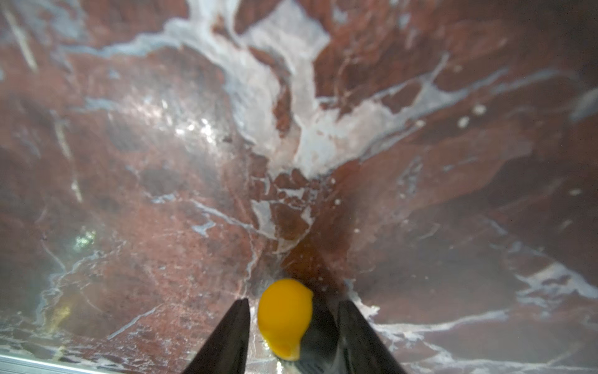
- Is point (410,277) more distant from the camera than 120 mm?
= no
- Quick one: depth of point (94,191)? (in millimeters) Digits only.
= 70
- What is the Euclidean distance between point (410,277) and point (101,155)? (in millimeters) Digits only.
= 119
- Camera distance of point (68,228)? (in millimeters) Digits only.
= 81
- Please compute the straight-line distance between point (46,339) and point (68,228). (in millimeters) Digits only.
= 134
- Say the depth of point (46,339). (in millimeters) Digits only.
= 145
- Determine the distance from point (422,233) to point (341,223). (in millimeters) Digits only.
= 29
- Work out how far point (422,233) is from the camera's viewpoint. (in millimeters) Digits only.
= 75
